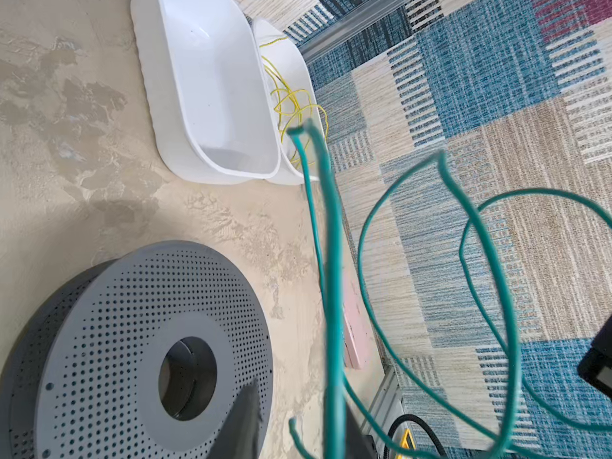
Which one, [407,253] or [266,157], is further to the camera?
[407,253]

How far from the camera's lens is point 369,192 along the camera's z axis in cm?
77.0

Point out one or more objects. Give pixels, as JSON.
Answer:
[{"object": "thin yellow cable", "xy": [290, 101]}, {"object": "teal cable", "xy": [331, 288]}]

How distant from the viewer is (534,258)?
2.072 feet

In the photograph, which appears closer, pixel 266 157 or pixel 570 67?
pixel 266 157

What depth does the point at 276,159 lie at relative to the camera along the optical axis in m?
0.436

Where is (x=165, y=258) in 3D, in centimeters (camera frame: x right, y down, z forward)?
(-11.1, 2.1, 25.4)

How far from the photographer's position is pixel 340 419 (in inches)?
3.14

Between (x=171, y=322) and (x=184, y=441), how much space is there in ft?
0.257

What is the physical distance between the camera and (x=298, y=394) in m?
0.466

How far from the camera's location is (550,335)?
0.638 meters

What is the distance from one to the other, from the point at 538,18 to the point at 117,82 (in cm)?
68.7

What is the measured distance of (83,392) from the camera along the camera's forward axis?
18.7 cm

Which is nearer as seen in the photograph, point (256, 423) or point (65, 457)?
point (256, 423)

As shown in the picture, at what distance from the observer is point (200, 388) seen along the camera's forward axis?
0.919 feet

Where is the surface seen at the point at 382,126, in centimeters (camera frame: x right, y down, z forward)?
(17.0, -21.8, 73.5)

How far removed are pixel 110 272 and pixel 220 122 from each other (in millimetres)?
291

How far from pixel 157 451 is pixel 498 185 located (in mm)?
669
